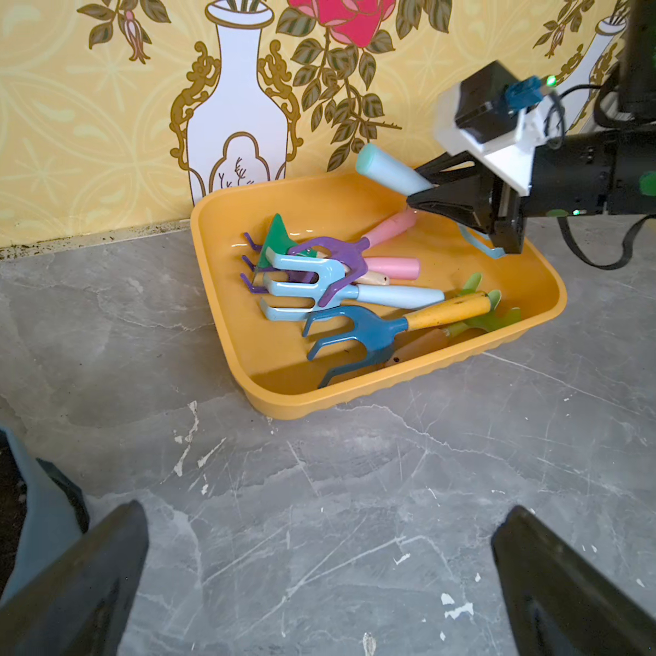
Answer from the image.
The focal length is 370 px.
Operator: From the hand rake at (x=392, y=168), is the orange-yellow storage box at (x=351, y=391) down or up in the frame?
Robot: Down.
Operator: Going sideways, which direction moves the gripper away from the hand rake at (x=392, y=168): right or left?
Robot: Left.
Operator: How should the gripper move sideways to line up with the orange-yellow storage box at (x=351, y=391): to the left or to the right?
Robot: Right.
